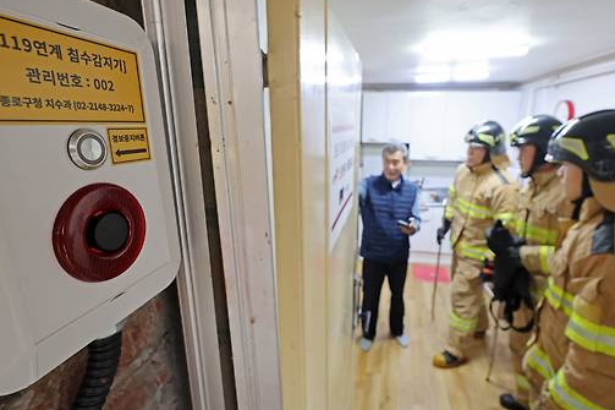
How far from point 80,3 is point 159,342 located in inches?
16.5

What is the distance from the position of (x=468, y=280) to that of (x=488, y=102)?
2378 millimetres

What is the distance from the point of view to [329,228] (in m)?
0.68

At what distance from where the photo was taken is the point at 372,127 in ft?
12.2

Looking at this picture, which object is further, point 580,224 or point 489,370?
point 489,370

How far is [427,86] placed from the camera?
3.51 meters

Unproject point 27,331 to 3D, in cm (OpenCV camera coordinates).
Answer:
(-20, 9, 25)

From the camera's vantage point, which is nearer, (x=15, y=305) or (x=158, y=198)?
(x=15, y=305)

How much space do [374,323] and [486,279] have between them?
94 centimetres

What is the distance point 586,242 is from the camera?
0.94 meters

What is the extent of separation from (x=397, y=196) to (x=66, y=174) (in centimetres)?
210

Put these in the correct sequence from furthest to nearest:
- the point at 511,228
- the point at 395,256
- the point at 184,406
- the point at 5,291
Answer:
the point at 395,256, the point at 511,228, the point at 184,406, the point at 5,291

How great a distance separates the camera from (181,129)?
0.40 meters

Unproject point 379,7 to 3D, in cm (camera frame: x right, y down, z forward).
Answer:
(32, -85, 121)

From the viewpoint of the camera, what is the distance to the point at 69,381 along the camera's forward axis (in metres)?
0.36

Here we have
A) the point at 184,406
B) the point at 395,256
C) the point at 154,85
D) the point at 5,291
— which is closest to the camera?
the point at 5,291

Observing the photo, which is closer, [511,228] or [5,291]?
[5,291]

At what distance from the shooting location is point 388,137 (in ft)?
12.1

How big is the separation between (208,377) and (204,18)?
52 centimetres

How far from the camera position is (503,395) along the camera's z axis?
1762 millimetres

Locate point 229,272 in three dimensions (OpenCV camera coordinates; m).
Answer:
(-0.11, 0.10, 0.45)

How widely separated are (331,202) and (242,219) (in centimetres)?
31

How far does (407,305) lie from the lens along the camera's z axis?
9.32ft
